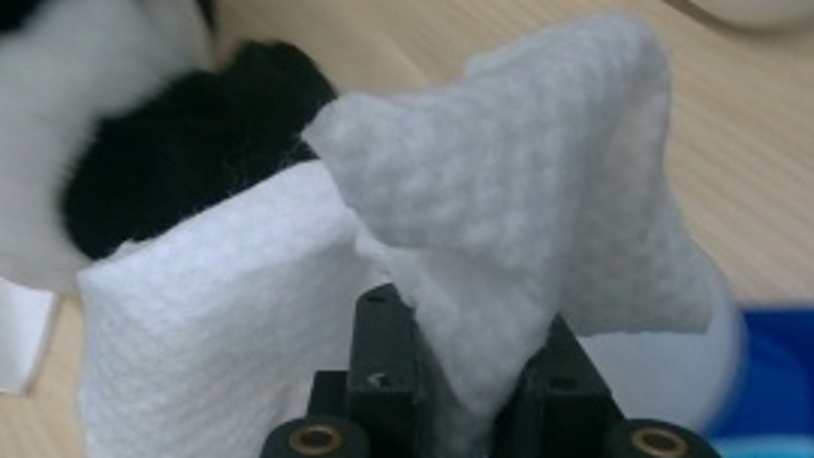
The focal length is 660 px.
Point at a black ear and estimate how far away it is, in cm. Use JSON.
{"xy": [182, 155], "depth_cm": 18.5}
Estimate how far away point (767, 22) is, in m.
0.223
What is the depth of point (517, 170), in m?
0.076
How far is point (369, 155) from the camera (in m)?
0.074
